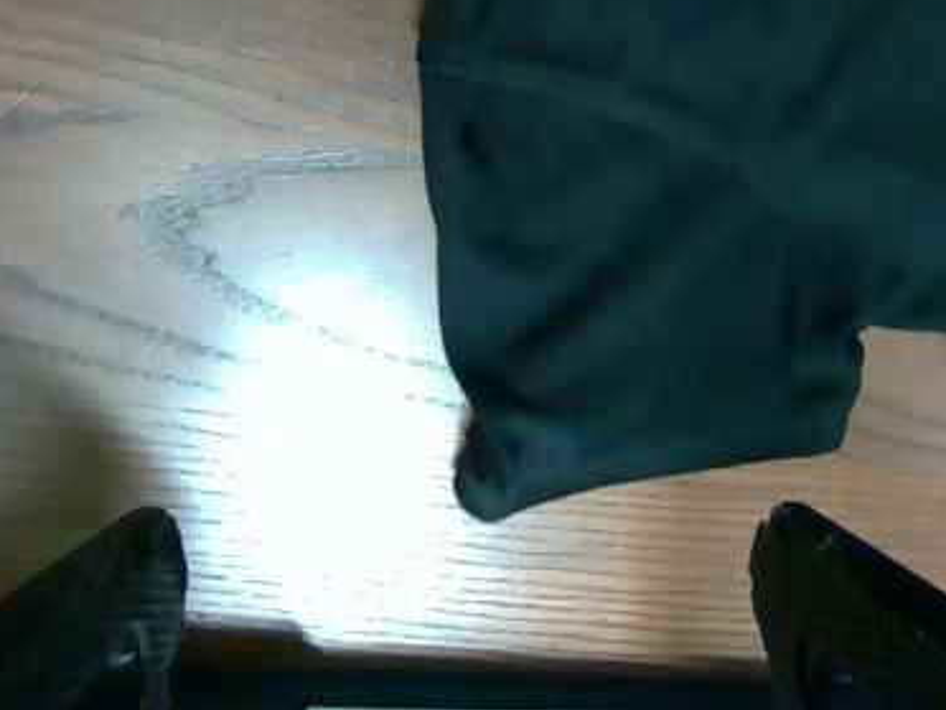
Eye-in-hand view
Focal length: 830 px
Query: Which way should the end effector shift to line up with the black fabric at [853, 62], left or right?
Result: Right.
Query: The black fabric: how far in front of the fingers, along the direction the hand points?
Result: About 8.3 inches.
